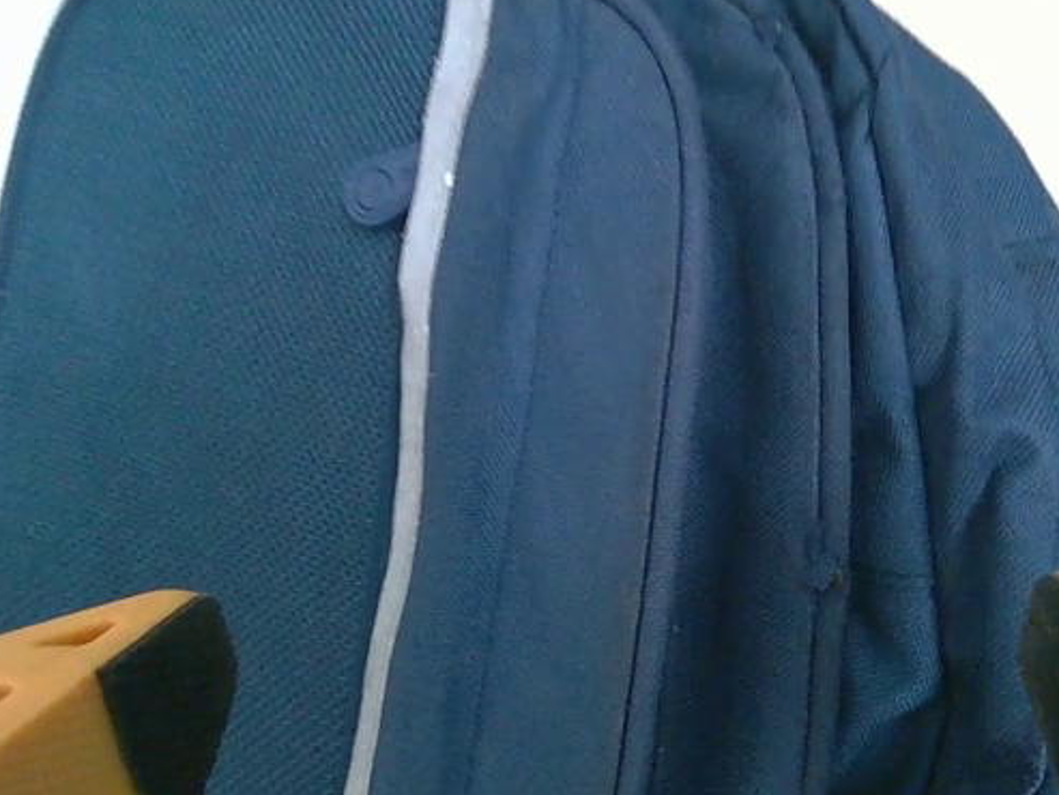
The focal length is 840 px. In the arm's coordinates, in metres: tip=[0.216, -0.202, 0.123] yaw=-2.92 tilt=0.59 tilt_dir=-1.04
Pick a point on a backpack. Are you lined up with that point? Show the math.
Backpack: pixel (578, 340)
Spot straight below the gripper: (693, 545)
Gap right in the image: about -0.020 m
Gap up in the image: about 0.036 m
Image right, in the arm's axes = (cos(yaw), sin(yaw)) = (cos(-2.92), sin(-2.92)) = (-0.976, -0.220)
Image up, in the arm's axes = (-sin(yaw), cos(yaw)) = (0.220, -0.976)
Move = gap right * image right + gap up * image up = -0.020 * (-0.976, -0.220) + 0.036 * (0.220, -0.976) = (0.027, -0.031) m
New position = tip + move = (0.216, -0.202) + (0.027, -0.031) = (0.243, -0.233) m
Length of the move = sqrt(0.027^2 + (-0.031)^2) = 0.041 m
Lined up (within 0.02 m)? 0.041 >= 0.02, so no
